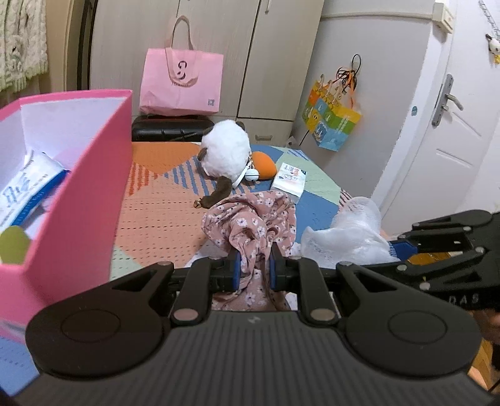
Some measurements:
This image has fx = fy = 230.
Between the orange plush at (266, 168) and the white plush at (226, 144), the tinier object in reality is the orange plush.
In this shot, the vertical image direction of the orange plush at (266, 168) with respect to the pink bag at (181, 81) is down.
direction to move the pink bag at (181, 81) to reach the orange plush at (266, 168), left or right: right
